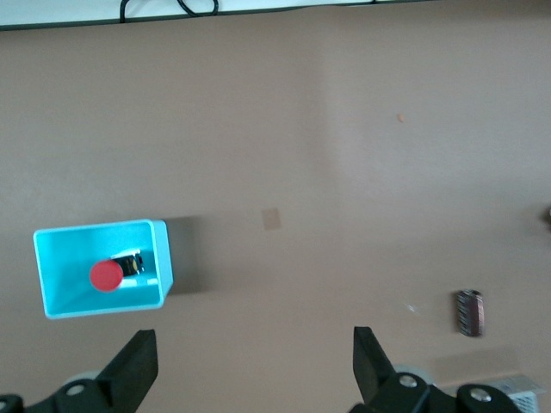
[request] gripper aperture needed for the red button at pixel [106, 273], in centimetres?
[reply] 3.7
